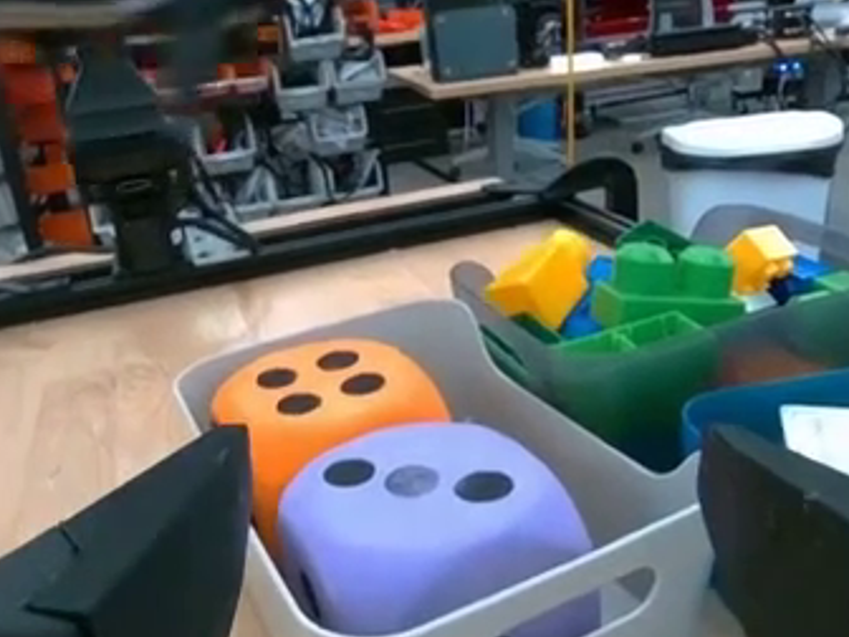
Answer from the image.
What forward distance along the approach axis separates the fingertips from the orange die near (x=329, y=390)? 18.6 centimeters.
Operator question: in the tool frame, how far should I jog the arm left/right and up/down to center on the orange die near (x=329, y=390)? Left by 3.9 centimeters; down by 7.8 centimeters.
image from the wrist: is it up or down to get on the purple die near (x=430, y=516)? Down.
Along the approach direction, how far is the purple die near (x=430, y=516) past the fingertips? 10.2 centimeters.
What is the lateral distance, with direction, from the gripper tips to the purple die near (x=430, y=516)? Left by 0.3 centimeters.
